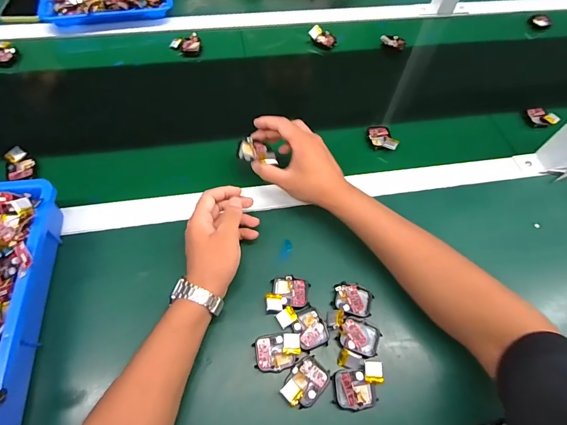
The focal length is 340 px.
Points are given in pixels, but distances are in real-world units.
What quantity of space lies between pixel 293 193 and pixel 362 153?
0.193 m

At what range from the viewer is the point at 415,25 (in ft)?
2.531

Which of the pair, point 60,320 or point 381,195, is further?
point 381,195

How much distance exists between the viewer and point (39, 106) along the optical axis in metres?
1.051

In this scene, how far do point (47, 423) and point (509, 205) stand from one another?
63.8cm

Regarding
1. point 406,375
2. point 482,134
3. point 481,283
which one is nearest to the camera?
point 481,283

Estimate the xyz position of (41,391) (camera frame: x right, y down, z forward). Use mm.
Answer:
(-259, 191, 362)

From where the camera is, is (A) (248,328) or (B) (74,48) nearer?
(A) (248,328)

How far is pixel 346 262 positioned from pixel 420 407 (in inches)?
6.86

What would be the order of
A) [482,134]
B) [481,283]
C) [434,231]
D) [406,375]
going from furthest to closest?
1. [482,134]
2. [434,231]
3. [406,375]
4. [481,283]

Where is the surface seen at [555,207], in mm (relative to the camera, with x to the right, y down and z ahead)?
(395, -7, 490)

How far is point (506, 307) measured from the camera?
327 millimetres

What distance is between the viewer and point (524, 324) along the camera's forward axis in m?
0.316

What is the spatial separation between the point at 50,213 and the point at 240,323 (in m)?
0.260

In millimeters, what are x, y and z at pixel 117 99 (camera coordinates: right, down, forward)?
(-538, -366, 1096)

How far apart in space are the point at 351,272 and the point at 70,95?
3.578 ft

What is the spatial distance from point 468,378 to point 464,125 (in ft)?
1.471

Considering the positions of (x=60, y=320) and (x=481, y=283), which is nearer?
(x=481, y=283)

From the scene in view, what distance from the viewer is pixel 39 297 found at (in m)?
0.376

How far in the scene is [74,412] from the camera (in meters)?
0.384

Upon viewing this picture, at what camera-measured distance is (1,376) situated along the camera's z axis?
1.001 ft

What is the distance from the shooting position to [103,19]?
63.8 cm

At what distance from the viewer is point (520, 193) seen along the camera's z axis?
0.497 m
